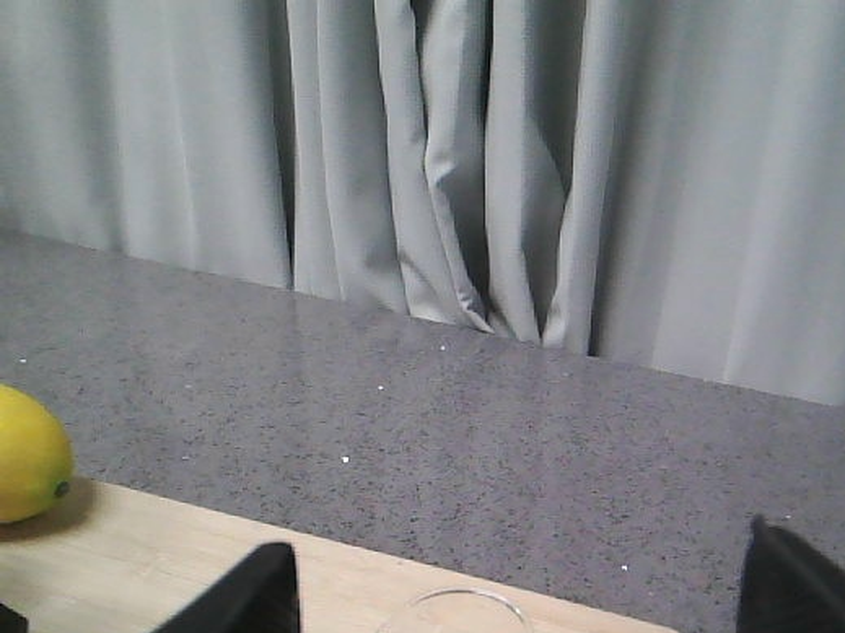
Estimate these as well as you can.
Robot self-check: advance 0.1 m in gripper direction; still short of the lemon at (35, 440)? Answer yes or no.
yes

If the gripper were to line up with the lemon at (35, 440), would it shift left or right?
left

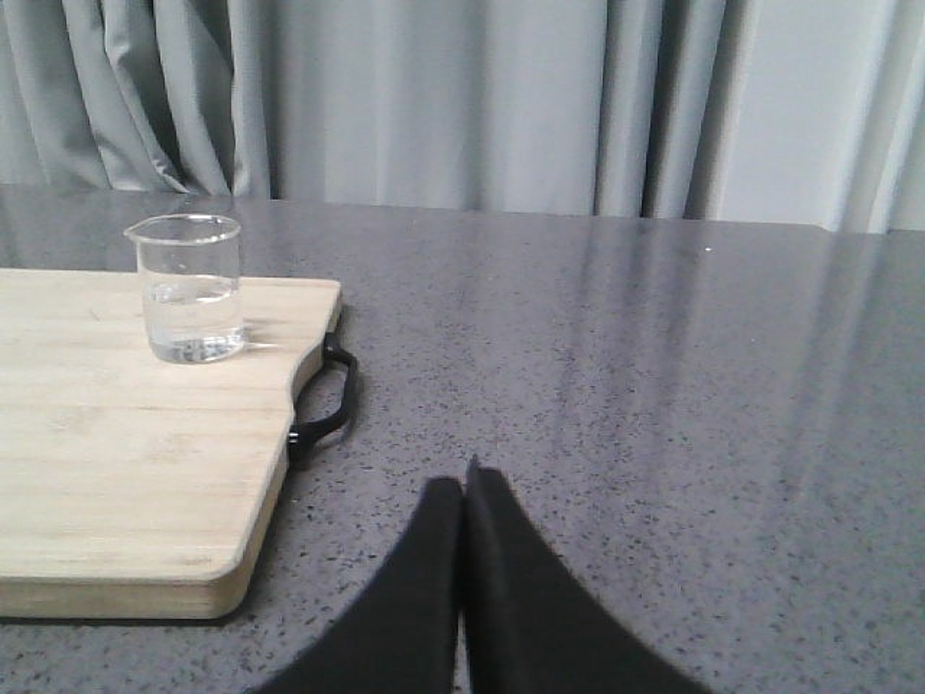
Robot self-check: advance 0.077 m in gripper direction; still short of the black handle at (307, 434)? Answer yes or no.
yes

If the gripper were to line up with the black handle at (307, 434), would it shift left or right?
left

